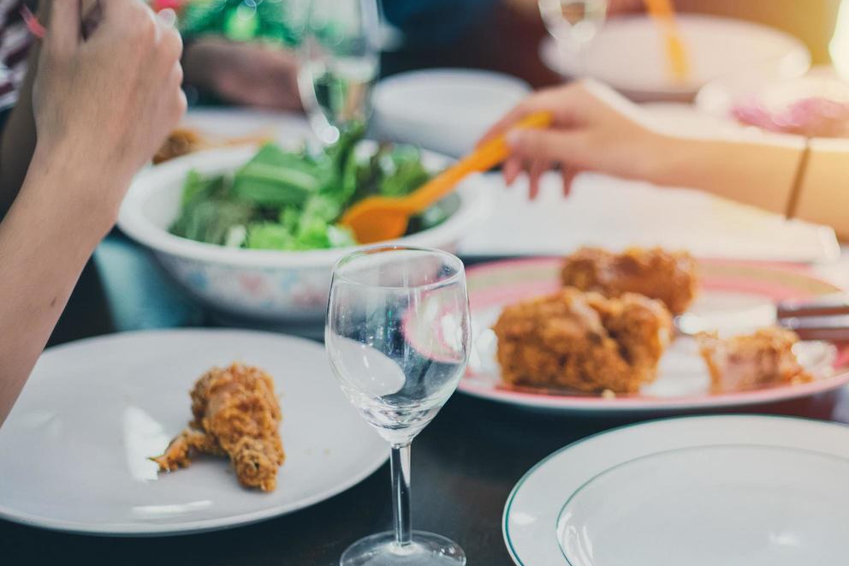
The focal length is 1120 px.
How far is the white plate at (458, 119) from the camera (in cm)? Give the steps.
Opposite edges: (373, 86), (527, 95)
Real span across the view ≈ 27.4 cm
Span in the image = √((527 − 373)² + (95 − 86)²) = 154 px
Depth = focal length × real span / span in the image = 1120 × 27.4 / 154 = 199.3 cm
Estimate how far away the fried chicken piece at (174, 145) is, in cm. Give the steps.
Opposite edges: (153, 158), (202, 140)
Real span across the view ≈ 7.7 cm
Span in the image = √((202 − 153)² + (158 − 140)²) = 52 px
Depth = focal length × real span / span in the image = 1120 × 7.7 / 52 = 165.8 cm
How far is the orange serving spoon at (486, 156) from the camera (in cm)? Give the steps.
Opposite edges: (344, 227), (549, 121)
Real span across the view ≈ 29.0 cm
Span in the image = √((549 − 344)² + (227 − 121)²) = 231 px
Depth = focal length × real span / span in the image = 1120 × 29.0 / 231 = 140.6 cm
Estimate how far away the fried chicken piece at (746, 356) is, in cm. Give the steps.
Opposite edges: (699, 353), (798, 340)
Real span across the view ≈ 10.0 cm
Span in the image = √((798 − 699)² + (353 − 340)²) = 100 px
Depth = focal length × real span / span in the image = 1120 × 10.0 / 100 = 112.0 cm
